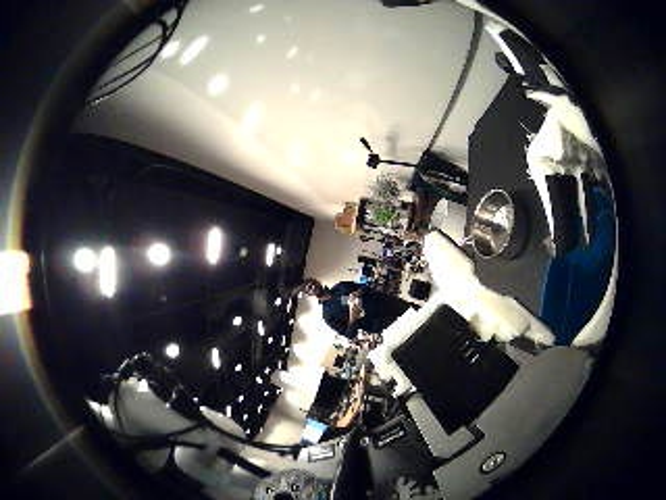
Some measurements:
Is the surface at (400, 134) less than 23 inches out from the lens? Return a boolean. False
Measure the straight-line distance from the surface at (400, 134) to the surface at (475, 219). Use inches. 27.4 inches.
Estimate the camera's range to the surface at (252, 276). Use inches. 151.8 inches.
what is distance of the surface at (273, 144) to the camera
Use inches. 44.5 inches.
